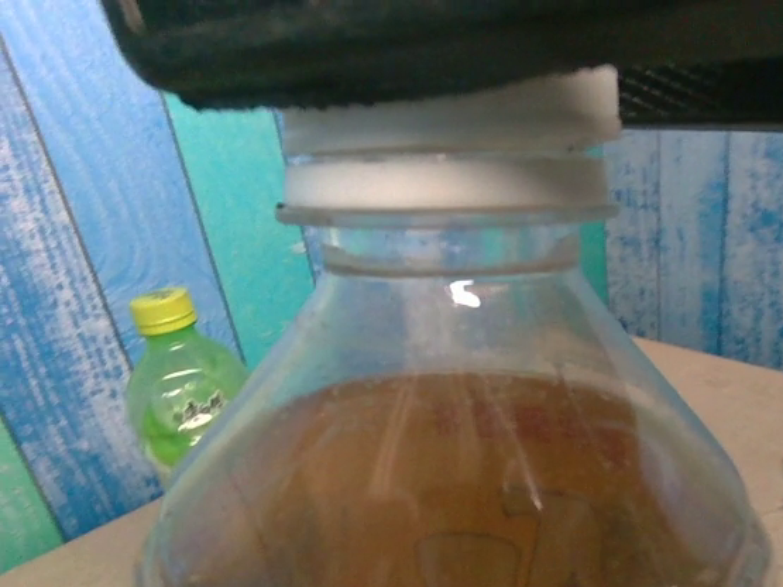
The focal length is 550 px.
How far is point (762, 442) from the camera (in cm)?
46.1
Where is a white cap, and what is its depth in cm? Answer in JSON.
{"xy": [500, 148], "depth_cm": 6.4}
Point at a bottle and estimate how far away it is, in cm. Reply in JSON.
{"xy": [186, 374], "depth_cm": 29.0}
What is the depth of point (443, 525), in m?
0.06
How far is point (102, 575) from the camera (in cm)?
41.5
